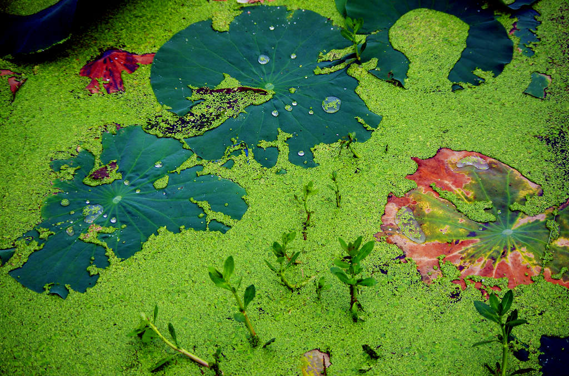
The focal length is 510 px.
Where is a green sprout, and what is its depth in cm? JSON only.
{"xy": [228, 285], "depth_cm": 57.5}
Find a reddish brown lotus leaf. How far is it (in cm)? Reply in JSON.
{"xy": [113, 69], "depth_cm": 89.3}
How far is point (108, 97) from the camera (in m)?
0.86
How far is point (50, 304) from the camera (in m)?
0.66
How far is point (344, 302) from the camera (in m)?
0.64
